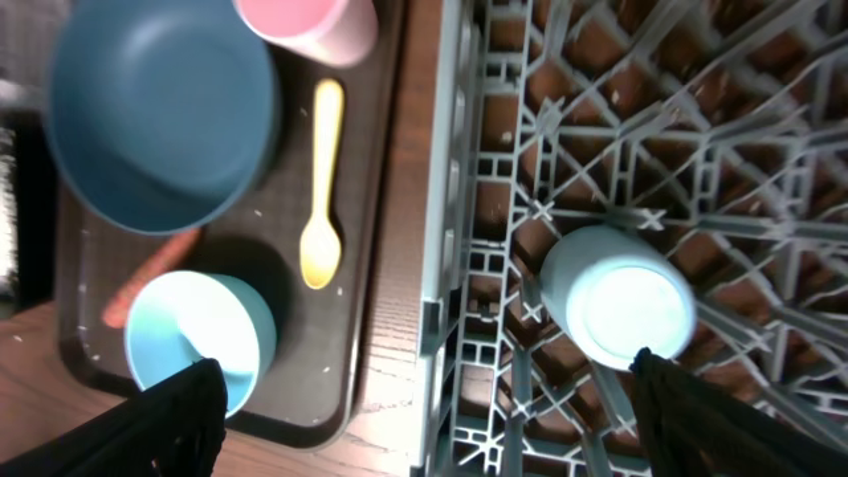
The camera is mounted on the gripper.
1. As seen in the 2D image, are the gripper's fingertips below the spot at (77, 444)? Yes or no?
No
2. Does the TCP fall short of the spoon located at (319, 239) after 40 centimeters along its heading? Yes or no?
No
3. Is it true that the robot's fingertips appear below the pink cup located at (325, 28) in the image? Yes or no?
Yes
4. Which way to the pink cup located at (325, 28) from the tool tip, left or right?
Left
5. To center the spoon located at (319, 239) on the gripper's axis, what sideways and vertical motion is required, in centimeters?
Left 8.0 centimeters / down 7.1 centimeters
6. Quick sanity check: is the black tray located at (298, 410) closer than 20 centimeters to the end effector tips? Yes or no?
No
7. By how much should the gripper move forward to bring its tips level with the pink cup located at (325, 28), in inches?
8.0 inches
